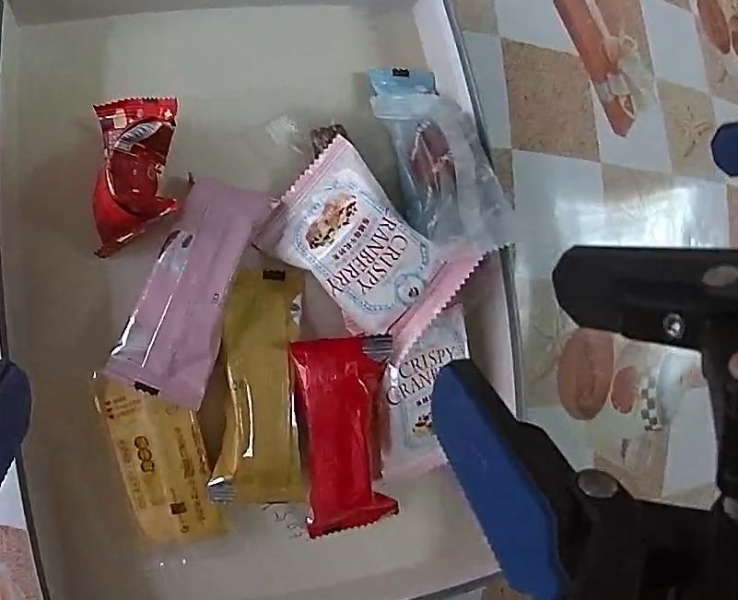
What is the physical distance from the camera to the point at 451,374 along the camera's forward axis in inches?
4.42

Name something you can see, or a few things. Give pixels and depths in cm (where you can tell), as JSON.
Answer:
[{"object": "clear-wrapped snack", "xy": [442, 166]}, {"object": "red packet", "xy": [135, 171], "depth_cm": 18.9}, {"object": "shallow white box", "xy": [216, 18], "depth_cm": 23.0}]

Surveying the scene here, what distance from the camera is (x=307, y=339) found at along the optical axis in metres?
0.236

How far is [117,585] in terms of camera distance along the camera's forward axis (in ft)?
0.684

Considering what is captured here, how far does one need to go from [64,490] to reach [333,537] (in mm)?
117

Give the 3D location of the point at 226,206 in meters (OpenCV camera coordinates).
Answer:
(-0.055, -0.036, 0.213)

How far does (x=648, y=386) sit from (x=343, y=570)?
7.67 inches

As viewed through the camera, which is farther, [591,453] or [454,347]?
[591,453]

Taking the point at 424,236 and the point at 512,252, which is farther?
the point at 512,252

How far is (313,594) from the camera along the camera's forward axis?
0.768ft

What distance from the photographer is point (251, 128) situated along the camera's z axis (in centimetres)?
23.4

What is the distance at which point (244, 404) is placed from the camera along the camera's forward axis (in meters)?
0.210

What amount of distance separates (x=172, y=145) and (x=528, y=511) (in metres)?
0.202

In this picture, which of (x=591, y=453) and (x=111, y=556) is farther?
(x=591, y=453)

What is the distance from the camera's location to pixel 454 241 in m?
0.218

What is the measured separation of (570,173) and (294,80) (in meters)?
0.155

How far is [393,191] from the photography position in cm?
25.2

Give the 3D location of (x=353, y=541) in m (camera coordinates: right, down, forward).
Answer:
(-0.002, 0.109, 0.242)
